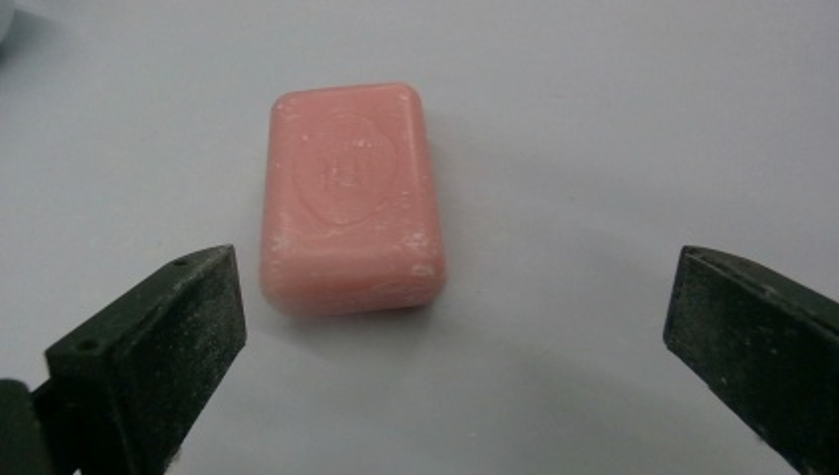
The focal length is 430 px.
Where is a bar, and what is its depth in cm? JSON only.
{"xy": [349, 198], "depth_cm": 12.5}
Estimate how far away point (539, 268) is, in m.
0.14
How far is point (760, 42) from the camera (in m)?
0.18
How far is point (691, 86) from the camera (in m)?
0.17
